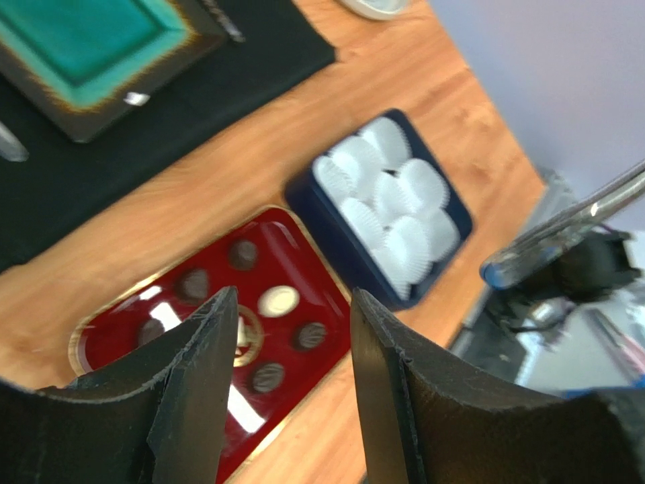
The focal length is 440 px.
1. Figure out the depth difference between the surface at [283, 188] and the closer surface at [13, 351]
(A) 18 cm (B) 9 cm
A
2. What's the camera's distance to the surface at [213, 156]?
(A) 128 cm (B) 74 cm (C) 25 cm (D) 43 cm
D
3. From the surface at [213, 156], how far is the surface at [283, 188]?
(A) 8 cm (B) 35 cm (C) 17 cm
A
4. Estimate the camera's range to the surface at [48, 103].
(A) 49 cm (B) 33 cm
B
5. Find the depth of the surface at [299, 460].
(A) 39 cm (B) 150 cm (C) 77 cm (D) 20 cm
A
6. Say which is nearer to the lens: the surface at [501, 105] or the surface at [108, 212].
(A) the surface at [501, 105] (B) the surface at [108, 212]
B
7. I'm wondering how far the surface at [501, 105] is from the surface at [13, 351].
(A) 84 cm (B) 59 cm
A
